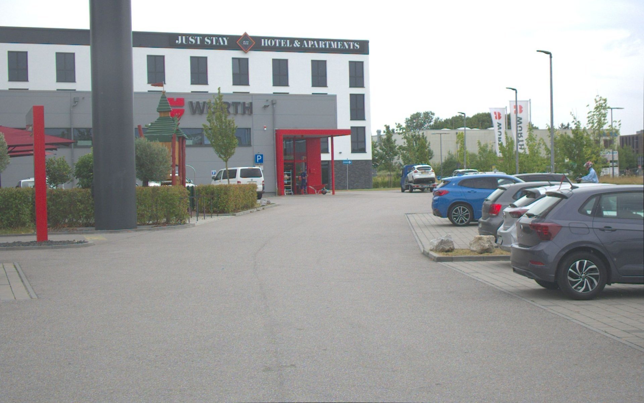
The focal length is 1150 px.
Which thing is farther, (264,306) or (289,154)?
(289,154)

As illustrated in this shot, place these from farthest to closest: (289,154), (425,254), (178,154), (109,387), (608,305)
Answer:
(289,154), (178,154), (425,254), (608,305), (109,387)

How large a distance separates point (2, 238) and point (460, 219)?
43.3ft

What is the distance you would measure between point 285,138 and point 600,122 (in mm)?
23510

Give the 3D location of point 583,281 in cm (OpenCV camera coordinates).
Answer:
(334, 105, 1455)

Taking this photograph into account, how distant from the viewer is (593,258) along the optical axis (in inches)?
572

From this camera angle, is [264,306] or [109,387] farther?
[264,306]

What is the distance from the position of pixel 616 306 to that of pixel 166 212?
22.6 m

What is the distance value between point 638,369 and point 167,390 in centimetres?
386

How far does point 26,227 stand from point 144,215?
3.33 meters

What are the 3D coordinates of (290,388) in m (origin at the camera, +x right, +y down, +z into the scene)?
(-0.22, 1.42, 8.62)

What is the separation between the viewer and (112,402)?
8.07 m

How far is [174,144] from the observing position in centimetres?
4854

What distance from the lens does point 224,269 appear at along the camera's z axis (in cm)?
2035

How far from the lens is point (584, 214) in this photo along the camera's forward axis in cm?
1466

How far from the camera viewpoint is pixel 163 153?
4202cm

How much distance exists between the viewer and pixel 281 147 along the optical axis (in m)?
76.1

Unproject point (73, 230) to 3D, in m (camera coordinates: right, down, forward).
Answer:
(-6.80, 0.91, 31.68)

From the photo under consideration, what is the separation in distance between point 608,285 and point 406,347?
4690 millimetres

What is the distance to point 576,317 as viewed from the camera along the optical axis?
13067mm

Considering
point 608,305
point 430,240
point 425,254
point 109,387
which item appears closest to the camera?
point 109,387

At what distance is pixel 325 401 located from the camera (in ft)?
26.8

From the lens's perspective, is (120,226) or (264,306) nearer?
(264,306)
